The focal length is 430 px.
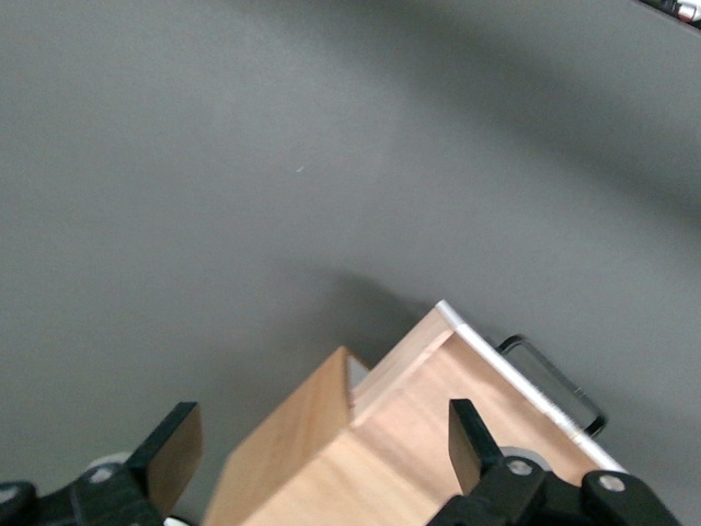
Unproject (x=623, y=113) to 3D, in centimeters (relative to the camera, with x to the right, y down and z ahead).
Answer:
(35.2, -20.1, 54.9)

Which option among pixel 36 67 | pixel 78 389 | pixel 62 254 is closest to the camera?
pixel 36 67

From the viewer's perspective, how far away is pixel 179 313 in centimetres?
60.6

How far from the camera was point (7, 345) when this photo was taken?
0.613 meters

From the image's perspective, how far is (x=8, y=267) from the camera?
0.585 m

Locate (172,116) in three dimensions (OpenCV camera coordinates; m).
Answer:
(-0.233, -0.194, 0.541)

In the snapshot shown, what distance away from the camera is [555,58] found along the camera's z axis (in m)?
0.531

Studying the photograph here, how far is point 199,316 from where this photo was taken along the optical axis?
0.607m

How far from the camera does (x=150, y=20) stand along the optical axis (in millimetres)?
513

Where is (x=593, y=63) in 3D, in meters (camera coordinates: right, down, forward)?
(0.303, -0.259, 0.533)

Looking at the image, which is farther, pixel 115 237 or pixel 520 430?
pixel 115 237

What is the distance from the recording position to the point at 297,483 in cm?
42.8

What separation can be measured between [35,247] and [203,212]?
9.42 inches

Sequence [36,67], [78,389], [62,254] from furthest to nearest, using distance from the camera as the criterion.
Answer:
[78,389] → [62,254] → [36,67]

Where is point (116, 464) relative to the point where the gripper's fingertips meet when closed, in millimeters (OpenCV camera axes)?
(-53, -10, -53)

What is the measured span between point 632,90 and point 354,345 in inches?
19.77

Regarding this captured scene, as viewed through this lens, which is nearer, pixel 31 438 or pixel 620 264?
pixel 620 264

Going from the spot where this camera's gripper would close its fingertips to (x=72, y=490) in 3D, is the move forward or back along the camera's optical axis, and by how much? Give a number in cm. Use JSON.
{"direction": "back", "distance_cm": 6.4}

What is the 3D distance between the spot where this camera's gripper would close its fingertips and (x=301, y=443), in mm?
342

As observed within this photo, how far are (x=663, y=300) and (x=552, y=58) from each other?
380mm

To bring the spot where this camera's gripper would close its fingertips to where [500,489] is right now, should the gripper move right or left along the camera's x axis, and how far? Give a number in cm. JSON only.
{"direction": "right", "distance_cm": 4.4}

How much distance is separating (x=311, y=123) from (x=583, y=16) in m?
0.361

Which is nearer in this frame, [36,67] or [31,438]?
[36,67]

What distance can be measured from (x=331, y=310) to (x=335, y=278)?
0.156ft

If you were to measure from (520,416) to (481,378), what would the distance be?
0.074 m

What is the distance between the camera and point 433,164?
1.842 ft

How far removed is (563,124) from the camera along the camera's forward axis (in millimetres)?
551
